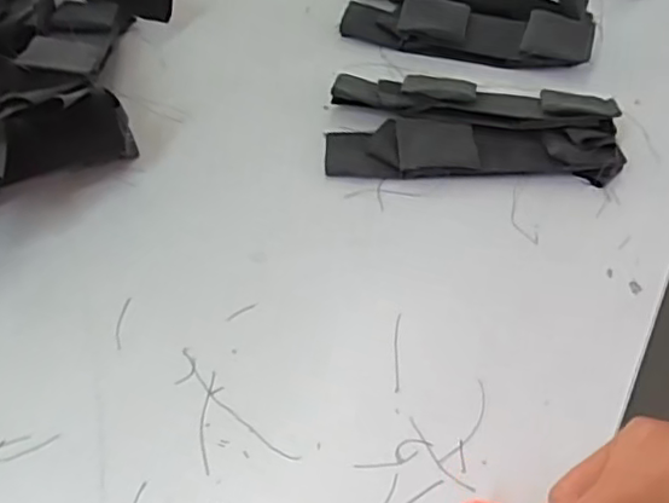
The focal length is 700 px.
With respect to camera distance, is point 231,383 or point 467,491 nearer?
point 467,491

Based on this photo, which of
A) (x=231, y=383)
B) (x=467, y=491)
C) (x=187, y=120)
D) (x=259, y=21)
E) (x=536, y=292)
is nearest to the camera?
(x=467, y=491)

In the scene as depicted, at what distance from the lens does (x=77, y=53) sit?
47.9 cm

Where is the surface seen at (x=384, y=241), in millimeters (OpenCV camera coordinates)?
(32, -7, 447)

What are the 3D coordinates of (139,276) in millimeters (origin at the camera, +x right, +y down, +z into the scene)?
(-119, 15, 430)

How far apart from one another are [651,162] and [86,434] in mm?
392

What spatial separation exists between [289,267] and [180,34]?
27.2 cm

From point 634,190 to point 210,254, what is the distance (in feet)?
0.922

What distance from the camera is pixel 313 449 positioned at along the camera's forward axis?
1.181 ft

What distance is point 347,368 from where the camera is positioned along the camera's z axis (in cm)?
39.1

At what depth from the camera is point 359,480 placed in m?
0.351

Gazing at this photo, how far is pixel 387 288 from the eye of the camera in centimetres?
42.4

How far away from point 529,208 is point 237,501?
10.03 inches

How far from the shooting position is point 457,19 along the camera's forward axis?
56.1 cm

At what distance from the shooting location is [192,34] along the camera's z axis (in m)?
0.597

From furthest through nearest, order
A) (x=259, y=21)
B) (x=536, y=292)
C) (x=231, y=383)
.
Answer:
(x=259, y=21) → (x=536, y=292) → (x=231, y=383)

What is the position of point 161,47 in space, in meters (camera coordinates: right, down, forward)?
(-0.143, -0.167, 0.579)

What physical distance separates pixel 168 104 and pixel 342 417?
0.915 feet

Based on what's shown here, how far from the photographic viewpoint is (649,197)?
1.523 ft

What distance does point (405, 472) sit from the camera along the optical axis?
13.92 inches

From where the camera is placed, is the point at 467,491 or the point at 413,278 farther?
the point at 413,278

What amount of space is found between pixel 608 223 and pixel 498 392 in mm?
147

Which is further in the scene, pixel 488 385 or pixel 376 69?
pixel 376 69
